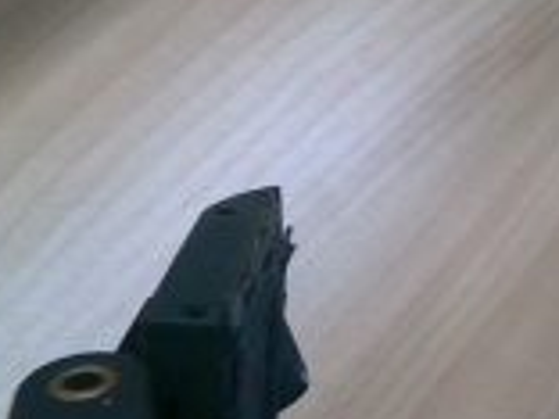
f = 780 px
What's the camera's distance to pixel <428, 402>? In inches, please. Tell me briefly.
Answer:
Roughly 6.9 in from the viewpoint.
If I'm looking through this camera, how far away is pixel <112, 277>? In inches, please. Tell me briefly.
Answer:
Its depth is about 7.0 in.
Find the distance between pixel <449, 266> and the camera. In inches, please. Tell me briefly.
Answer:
Its depth is about 7.5 in.
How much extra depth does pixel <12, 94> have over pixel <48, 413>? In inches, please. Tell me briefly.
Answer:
Pixel <12, 94> sits 4.9 in further back.
